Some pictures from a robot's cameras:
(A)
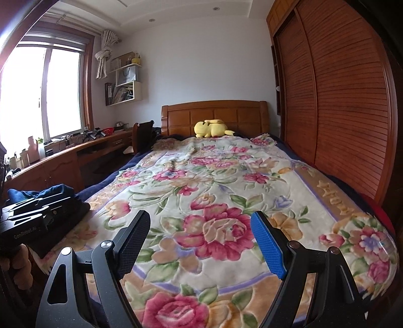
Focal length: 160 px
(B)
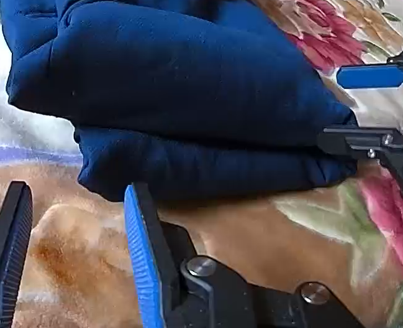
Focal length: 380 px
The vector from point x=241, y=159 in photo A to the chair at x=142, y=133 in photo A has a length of 0.974 m.
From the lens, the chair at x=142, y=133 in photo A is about 1.425 m away.
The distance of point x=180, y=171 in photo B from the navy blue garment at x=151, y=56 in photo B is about 0.058 m.
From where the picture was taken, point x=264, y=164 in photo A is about 0.871 m away.
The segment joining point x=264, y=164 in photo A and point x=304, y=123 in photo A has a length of 0.687 m.
